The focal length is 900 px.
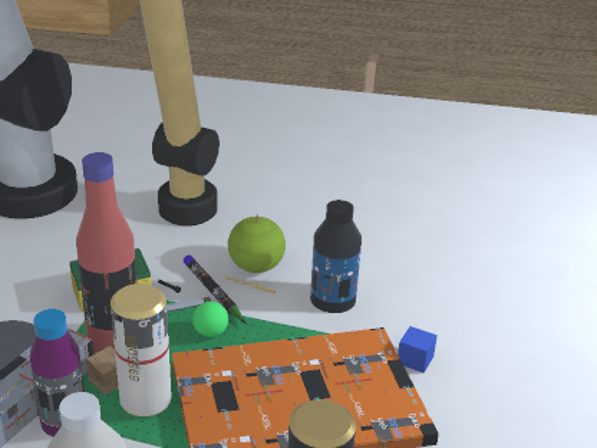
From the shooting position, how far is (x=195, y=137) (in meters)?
1.139

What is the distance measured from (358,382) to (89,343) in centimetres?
28.3

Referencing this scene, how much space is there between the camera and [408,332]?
98.3cm

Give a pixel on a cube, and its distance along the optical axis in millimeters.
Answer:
(104,371), 905 millimeters

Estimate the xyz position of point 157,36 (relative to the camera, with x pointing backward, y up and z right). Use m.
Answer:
(-1.031, 0.216, -0.163)

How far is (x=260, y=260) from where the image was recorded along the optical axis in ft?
3.537

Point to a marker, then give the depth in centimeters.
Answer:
(213, 287), 106.4 centimeters

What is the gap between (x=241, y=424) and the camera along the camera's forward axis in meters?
0.876

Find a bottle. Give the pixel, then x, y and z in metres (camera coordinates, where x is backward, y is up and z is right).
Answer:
(102, 249), at (-0.892, -0.025, -0.197)

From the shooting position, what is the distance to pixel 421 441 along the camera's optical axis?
0.881 m

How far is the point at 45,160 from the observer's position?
119.6 cm

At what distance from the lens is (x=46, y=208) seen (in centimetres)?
119.5

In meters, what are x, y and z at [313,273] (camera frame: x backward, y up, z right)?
(-1.044, -0.057, 0.017)

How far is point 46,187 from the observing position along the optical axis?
1199 mm

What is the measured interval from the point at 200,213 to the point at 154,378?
0.358 metres
